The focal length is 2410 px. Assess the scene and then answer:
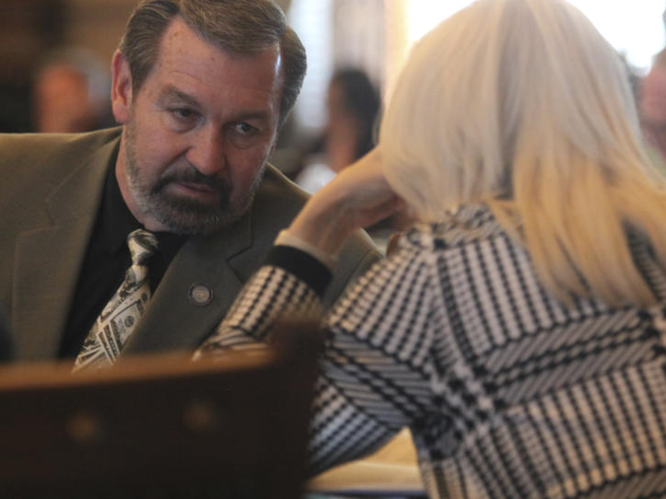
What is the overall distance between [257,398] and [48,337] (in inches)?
96.4

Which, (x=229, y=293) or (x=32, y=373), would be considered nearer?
(x=32, y=373)

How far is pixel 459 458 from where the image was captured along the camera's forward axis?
2910mm

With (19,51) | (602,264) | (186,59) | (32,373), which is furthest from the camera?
(19,51)

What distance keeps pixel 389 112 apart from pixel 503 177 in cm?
21

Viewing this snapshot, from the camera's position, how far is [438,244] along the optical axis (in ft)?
9.35

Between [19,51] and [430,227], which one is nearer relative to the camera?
[430,227]

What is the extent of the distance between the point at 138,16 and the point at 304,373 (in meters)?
2.66

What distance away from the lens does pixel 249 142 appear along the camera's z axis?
4.15 metres

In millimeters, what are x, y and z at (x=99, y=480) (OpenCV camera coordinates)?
(-156, 154, 1616)

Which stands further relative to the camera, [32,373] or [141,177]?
[141,177]

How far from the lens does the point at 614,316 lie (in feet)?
9.31

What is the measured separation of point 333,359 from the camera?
290 cm

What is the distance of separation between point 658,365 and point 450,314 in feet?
0.84

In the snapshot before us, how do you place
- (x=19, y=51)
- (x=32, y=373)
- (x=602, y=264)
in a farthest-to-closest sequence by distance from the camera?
(x=19, y=51) > (x=602, y=264) > (x=32, y=373)

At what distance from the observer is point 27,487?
162 cm

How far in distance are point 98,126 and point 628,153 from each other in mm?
8880

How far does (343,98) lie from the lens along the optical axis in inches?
445

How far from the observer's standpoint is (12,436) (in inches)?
62.9

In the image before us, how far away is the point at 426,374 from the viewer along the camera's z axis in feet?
9.42

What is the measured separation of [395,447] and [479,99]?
1.34 m

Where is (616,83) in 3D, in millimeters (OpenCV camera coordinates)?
(365, -214, 3105)

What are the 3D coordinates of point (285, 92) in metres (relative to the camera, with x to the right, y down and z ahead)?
(-0.09, -0.28, 4.34)
